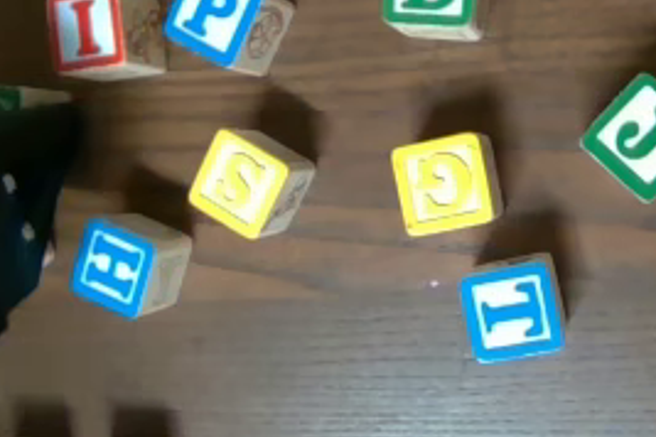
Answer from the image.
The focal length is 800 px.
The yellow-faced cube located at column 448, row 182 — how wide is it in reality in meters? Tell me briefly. Something like 0.033 m.
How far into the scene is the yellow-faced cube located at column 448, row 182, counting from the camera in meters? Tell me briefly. Around 0.265 m.
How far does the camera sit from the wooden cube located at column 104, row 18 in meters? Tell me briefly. Estimated at 0.286 m.
